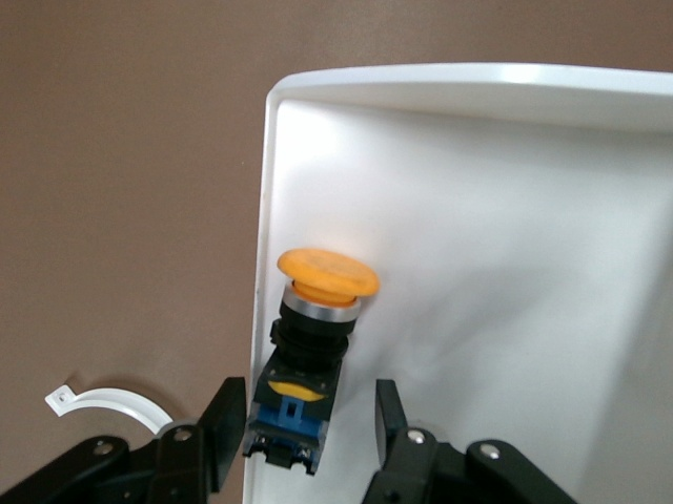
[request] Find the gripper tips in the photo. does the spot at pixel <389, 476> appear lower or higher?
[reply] lower
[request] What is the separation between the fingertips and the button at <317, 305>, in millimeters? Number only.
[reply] 47
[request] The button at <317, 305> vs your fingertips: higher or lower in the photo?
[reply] higher
